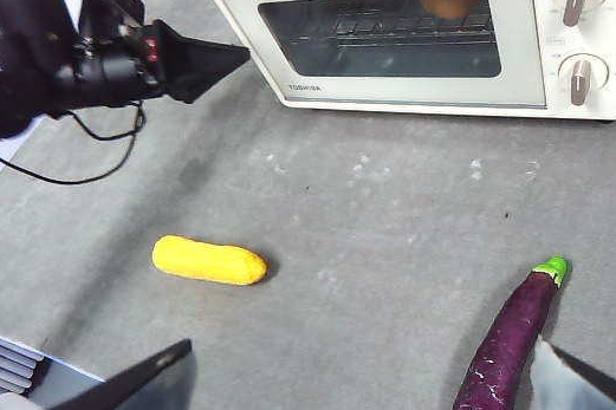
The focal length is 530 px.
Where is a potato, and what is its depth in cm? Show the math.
Pixel: (451, 4)
Endpoints: (424, 6), (472, 3)
Size in pixels = sqrt((472 - 424)^2 + (6 - 3)^2) = 48 px
Actual size ≈ 3.9 cm
Distance = focal length * actual size / size in pixels = 530 * 3.9 / 48 = 43.1 cm
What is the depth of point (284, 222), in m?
0.554
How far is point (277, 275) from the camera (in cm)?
52.1
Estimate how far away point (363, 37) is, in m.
0.482
